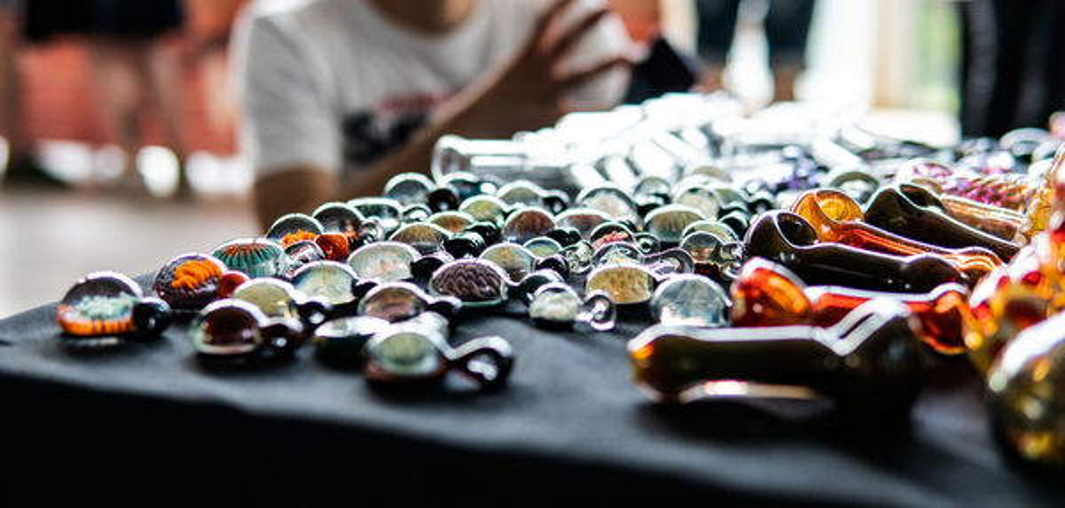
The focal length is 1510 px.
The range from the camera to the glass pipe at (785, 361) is 518 mm.
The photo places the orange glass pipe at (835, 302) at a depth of 573 mm.
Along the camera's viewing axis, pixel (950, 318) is 566 mm out.
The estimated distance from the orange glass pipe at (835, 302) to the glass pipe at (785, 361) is 65 mm.
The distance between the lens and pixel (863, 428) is 511 mm.
